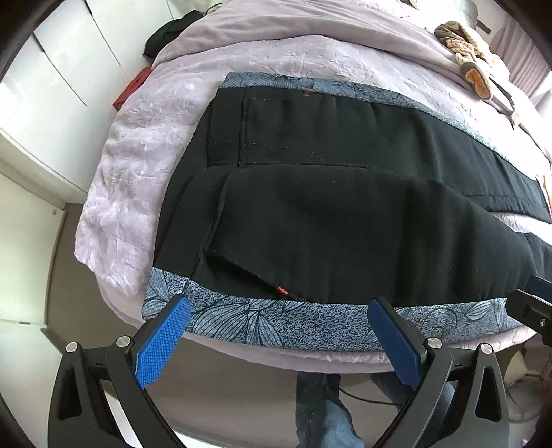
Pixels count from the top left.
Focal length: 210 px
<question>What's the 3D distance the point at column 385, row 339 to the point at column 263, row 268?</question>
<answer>0.112 m</answer>
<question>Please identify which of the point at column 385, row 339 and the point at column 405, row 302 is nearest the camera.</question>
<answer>The point at column 385, row 339</answer>
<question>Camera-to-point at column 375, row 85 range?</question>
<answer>0.241 m</answer>
